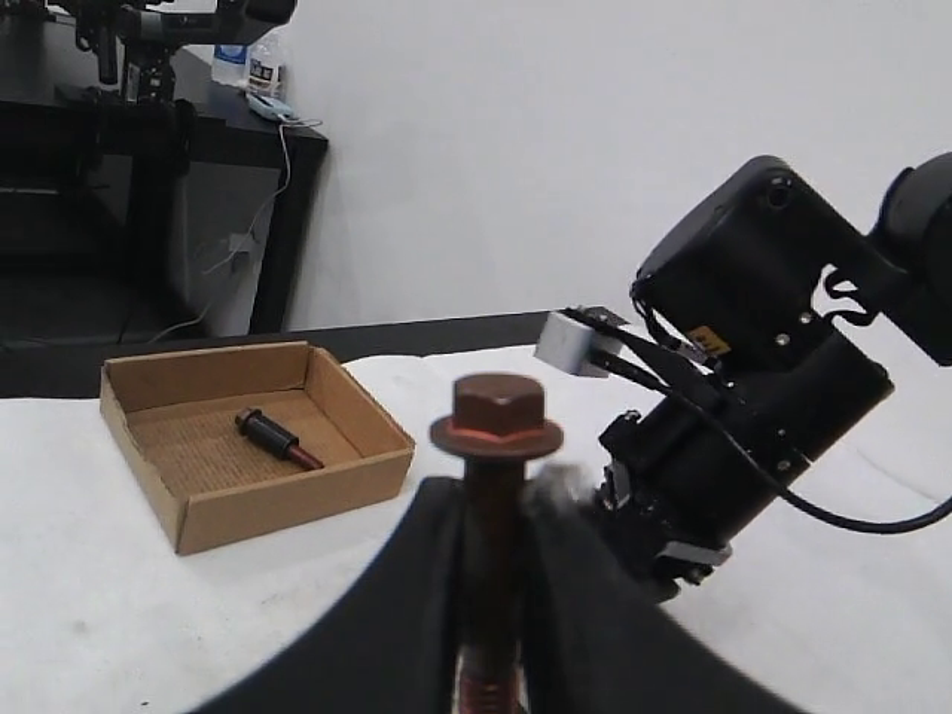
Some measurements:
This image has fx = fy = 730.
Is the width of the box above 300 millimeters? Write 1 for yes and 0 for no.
0
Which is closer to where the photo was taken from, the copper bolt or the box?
The copper bolt is the nearer one.
